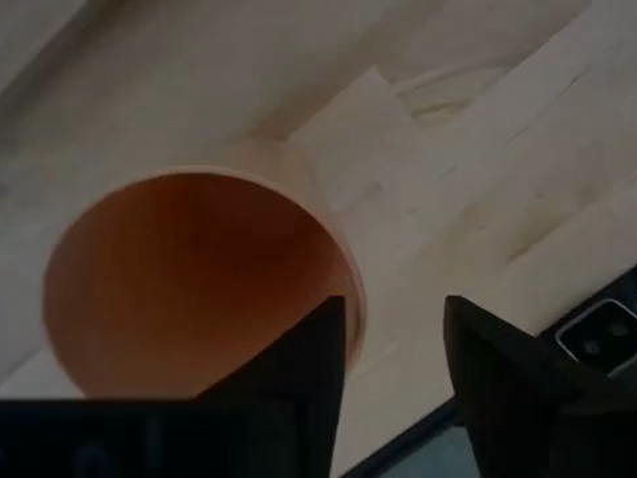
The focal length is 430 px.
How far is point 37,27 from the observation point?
0.533 feet

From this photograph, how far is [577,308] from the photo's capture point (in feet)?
0.846

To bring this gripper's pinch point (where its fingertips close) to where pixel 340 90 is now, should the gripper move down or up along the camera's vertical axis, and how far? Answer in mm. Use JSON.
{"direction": "up", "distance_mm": 93}

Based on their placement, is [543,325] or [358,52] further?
[543,325]

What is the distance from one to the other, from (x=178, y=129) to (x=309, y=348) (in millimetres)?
174

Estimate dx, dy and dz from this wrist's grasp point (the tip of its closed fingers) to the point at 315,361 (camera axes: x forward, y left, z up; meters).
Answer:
(-0.038, 0.021, 0.000)

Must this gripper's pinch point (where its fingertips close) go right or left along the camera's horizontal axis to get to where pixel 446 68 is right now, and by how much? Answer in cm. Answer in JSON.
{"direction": "right", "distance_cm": 4.3}

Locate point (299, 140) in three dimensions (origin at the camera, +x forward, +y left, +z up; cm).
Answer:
(22.1, 0.9, 5.0)

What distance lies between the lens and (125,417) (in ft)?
0.117

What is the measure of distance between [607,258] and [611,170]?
5.6cm

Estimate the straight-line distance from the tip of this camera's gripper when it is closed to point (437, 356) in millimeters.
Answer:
183

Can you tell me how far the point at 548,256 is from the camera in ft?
0.820

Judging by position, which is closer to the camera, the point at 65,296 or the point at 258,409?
the point at 258,409

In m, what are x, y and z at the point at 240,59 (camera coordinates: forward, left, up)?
(0.207, 0.036, 0.085)

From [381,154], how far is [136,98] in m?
0.122

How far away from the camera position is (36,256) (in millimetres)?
238

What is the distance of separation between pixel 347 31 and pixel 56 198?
0.165 meters

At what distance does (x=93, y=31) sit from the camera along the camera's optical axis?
20.1cm

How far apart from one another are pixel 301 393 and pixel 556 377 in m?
0.038

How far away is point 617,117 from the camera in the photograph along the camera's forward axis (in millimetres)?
221

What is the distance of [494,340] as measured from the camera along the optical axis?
0.074 metres

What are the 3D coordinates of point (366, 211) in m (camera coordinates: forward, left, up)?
(0.236, -0.027, 0.015)

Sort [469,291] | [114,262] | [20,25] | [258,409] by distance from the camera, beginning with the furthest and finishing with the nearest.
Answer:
1. [469,291]
2. [20,25]
3. [114,262]
4. [258,409]

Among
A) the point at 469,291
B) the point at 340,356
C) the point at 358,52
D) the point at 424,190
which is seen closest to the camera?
the point at 340,356

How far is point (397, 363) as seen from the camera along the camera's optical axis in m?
0.272

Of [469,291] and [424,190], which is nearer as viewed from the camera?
[424,190]

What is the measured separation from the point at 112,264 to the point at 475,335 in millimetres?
95
